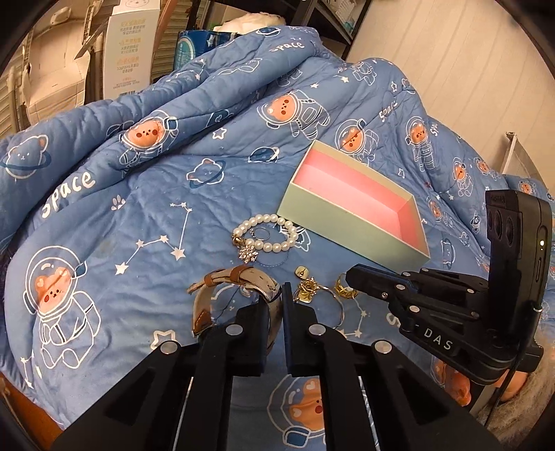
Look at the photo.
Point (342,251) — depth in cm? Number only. 24.8
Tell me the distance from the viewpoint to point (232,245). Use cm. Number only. 20.7
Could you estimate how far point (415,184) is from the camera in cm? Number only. 42.2
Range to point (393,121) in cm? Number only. 35.9
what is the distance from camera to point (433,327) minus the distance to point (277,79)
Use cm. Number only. -24.7
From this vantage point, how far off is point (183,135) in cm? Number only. 23.5
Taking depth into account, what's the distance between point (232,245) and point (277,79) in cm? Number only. 33.5
